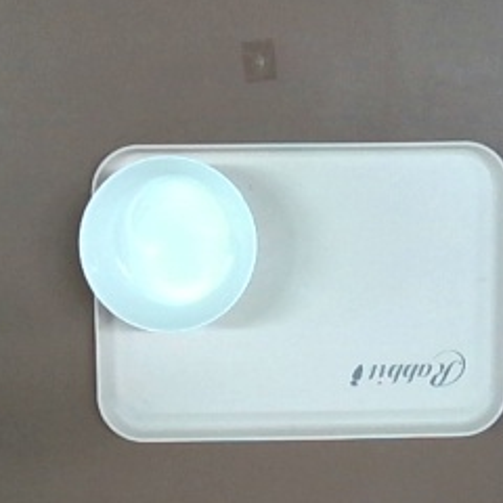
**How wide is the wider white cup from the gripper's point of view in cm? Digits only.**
12.0

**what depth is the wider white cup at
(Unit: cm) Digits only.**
58.0

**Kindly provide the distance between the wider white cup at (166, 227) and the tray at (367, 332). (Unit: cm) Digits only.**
16.9

